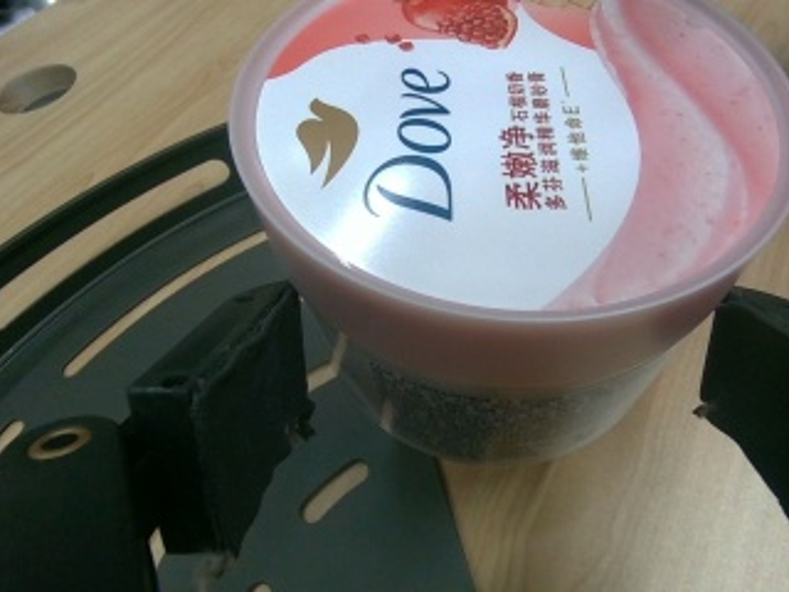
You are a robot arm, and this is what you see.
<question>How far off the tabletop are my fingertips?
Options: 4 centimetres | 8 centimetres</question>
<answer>8 centimetres</answer>
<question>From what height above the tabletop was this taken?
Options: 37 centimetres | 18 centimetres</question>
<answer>18 centimetres</answer>
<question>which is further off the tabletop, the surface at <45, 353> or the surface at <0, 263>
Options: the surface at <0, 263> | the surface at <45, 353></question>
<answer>the surface at <0, 263></answer>
